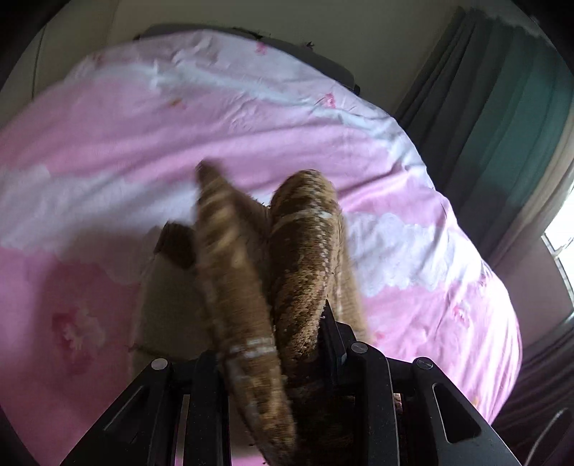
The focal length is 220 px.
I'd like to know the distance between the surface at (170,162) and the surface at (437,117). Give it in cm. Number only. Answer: 217
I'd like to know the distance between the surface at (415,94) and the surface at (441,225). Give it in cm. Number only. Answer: 208
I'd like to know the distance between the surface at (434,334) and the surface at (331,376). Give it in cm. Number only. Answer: 34
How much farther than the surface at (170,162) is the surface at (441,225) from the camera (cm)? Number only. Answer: 19
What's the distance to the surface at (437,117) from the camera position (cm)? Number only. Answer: 140
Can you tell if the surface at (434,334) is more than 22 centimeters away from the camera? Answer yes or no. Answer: Yes.
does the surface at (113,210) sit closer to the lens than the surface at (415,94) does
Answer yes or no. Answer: Yes.
